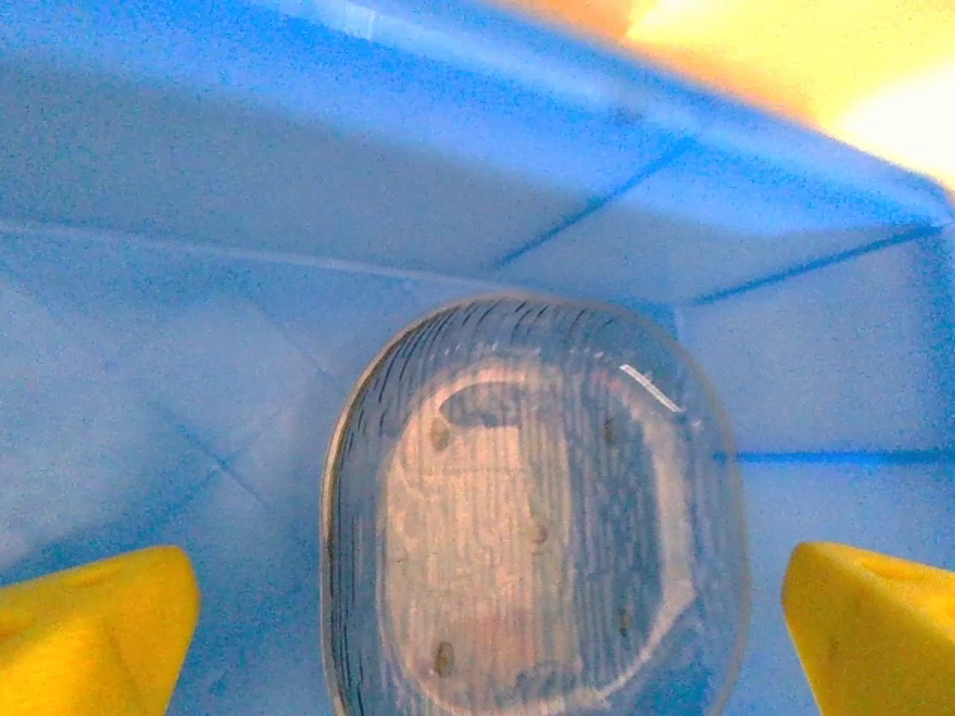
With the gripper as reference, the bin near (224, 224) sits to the left.
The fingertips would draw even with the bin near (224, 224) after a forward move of 6.8cm.
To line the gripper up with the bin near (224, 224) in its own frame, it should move 6.2cm left and 4.1cm up.
